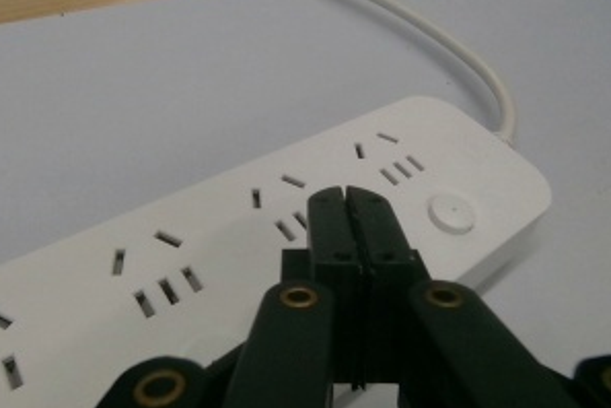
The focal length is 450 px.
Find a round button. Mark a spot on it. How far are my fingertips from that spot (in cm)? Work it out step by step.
Where the fingertips would meet: pixel (336, 229), depth ≈ 11.4 cm
Round button: pixel (453, 211), depth ≈ 13.8 cm
Forward = object depth - fingertip depth = 13.8 - 11.4 = 2.4 cm
Right of the fingertips ≈ 3.8 cm
Down from the fingertips ≈ -0.4 cm
Straight-line distance = √(forward² + right² + down²) = √(2.4² + 3.8² + (-0.4)²) = 4.5 cm
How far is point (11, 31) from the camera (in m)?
0.222
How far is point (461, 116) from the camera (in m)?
0.172
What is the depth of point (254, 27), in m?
0.255
